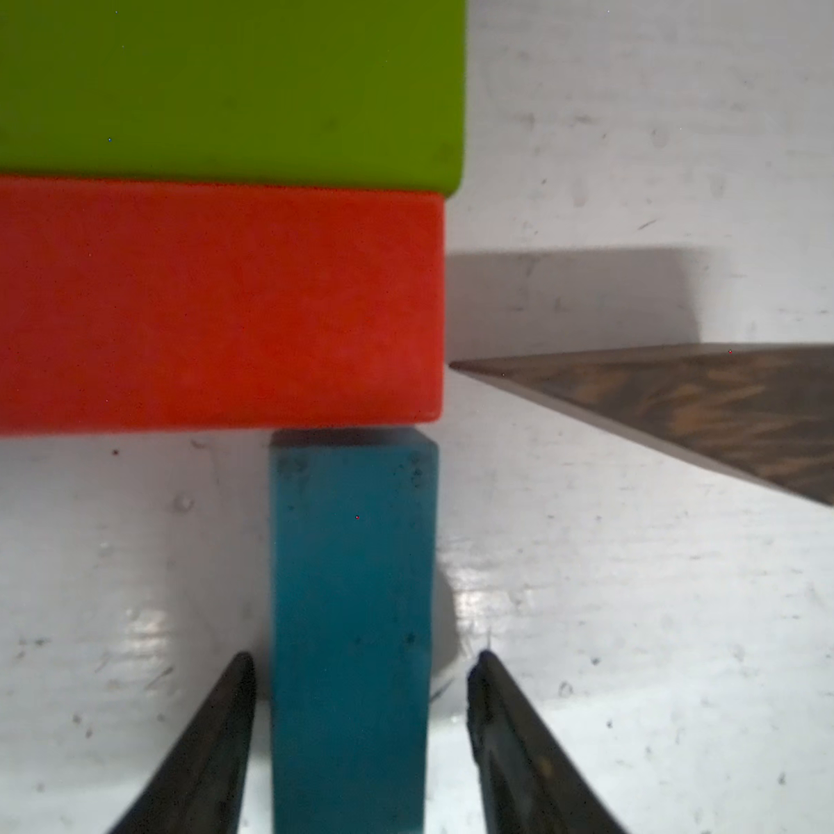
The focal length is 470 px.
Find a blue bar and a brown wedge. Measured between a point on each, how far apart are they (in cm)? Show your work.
Blue bar: at (351, 577), depth ≈ 7.8 cm
Brown wedge: at (709, 412), depth ≈ 7.2 cm
Gap in the image plane ≈ 6.1 cm
Depth gap = 7.8 - 7.2 = 0.6 cm
Straight-line distance = √(gap in the image plane² + depth gap²) = √(6.1² + 0.6²) = 6.1 cm
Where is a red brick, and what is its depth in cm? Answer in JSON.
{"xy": [195, 303], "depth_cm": 5.9}
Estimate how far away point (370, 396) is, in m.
0.064
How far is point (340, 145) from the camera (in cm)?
5.8
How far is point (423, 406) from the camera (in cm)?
6.5
